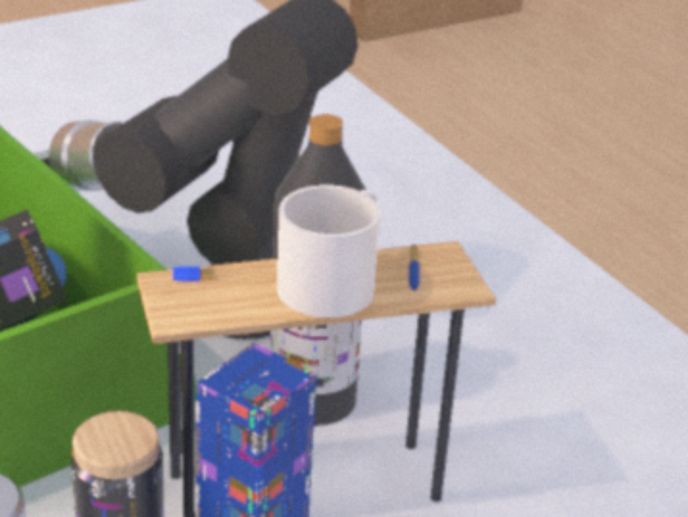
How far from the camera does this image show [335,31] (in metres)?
1.26

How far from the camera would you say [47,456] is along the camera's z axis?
121.1cm

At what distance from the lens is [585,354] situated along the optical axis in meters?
1.44

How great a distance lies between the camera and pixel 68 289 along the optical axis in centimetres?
140.3

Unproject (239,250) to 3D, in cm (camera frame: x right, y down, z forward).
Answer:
(-10.7, -0.8, 136.3)

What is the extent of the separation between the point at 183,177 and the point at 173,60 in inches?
29.45

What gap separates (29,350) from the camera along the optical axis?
114.0 centimetres

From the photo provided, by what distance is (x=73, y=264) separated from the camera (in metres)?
1.37

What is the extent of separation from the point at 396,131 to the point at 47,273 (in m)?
0.75

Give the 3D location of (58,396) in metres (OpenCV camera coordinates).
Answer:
(-0.257, 0.125, 1.187)

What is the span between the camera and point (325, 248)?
1.04 meters

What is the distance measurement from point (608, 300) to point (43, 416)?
664 millimetres

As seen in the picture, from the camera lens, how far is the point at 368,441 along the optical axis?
1.29 m

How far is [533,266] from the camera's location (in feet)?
5.17

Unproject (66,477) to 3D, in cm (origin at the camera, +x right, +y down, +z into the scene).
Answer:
(-25.8, 20.4, 122.3)
